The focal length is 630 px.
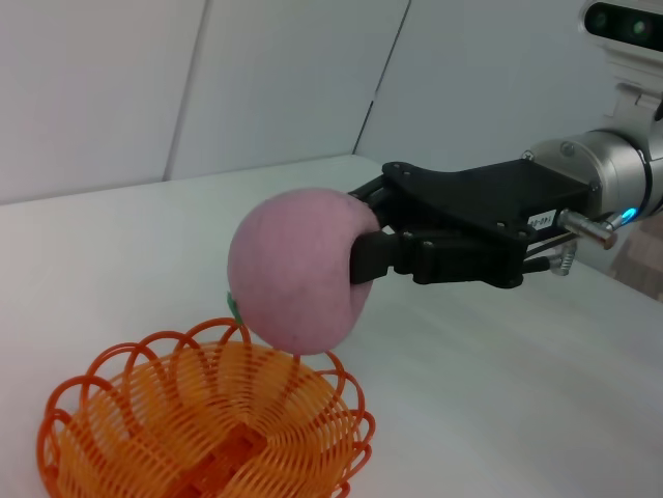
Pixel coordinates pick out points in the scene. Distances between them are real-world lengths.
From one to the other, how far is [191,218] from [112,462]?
290mm

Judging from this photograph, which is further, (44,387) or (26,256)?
(26,256)

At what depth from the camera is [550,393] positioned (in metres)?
0.48

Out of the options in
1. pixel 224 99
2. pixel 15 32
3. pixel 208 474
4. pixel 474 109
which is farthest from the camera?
pixel 474 109

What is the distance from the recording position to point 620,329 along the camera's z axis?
2.088 ft

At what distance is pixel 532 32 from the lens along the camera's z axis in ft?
2.58

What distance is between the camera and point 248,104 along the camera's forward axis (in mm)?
639

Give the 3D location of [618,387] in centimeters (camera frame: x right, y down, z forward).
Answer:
(24.1, 11.1, 52.3)

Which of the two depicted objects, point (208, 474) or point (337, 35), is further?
point (337, 35)

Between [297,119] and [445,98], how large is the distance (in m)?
0.23

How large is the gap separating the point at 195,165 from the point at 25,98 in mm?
203

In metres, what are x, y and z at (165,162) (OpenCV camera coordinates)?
(-0.146, -0.082, 0.581)

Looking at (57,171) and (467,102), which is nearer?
(57,171)

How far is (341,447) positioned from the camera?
0.30 m

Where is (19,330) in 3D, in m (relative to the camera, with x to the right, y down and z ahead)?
(-0.167, 0.043, 0.348)

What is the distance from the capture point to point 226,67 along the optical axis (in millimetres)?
583

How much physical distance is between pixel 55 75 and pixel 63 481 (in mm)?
295

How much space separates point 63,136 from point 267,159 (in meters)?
0.28

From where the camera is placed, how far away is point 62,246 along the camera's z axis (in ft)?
1.43

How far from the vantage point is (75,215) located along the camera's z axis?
48.0 centimetres

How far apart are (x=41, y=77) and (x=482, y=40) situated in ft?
1.88

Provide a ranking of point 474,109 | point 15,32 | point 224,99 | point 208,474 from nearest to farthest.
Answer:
point 208,474 → point 15,32 → point 224,99 → point 474,109

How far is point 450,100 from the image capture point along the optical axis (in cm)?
85.2
